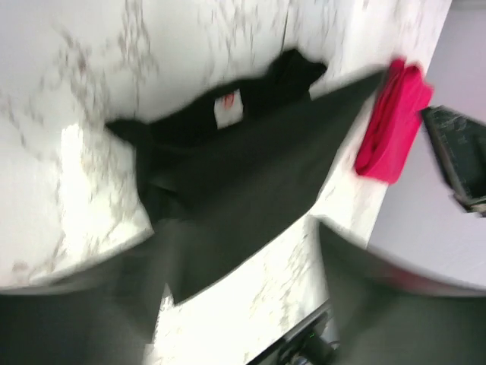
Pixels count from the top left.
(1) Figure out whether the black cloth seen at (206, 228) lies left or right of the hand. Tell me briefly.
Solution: To grasp the black cloth seen at (206, 228), the jaws have to slide left.
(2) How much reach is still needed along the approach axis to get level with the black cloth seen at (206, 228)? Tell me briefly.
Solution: The approach-axis offset between the TCP and the black cloth seen at (206, 228) is 0.063 meters.
